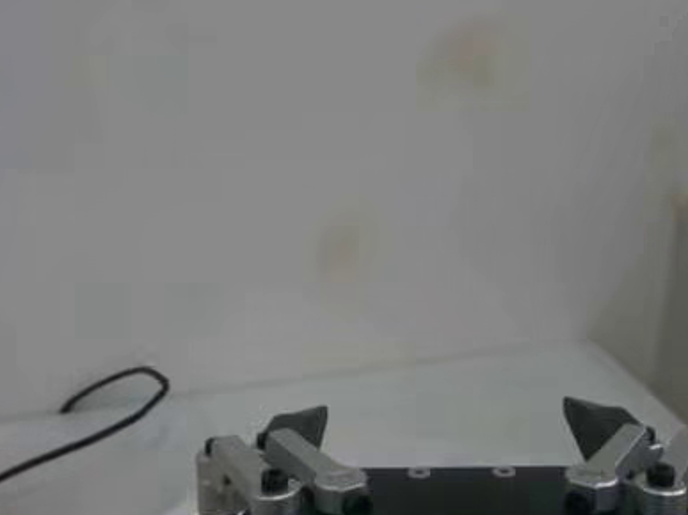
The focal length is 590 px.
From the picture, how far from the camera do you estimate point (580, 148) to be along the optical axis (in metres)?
0.604

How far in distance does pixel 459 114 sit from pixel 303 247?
21.3cm

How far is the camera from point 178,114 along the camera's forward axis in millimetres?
601

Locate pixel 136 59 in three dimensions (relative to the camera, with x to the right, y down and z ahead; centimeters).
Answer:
(-19.5, -18.7, 59.1)

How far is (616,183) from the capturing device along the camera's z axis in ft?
2.003

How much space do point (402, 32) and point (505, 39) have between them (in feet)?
0.345

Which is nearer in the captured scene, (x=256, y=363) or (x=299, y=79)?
(x=299, y=79)

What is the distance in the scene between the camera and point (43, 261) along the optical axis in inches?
24.88

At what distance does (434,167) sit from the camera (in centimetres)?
60.8

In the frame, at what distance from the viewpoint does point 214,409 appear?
61.1 cm

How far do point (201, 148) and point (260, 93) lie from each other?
80 mm

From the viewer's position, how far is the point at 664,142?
1.976ft

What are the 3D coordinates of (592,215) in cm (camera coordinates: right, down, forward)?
(27.3, -4.6, 61.7)

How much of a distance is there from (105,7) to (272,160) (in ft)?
0.664

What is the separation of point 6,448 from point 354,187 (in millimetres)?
426

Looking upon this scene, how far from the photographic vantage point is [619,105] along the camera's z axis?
596 mm

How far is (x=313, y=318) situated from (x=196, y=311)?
0.122 m

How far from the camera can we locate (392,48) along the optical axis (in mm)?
587

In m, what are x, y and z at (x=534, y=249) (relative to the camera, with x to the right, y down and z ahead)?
(0.209, -0.009, 0.624)
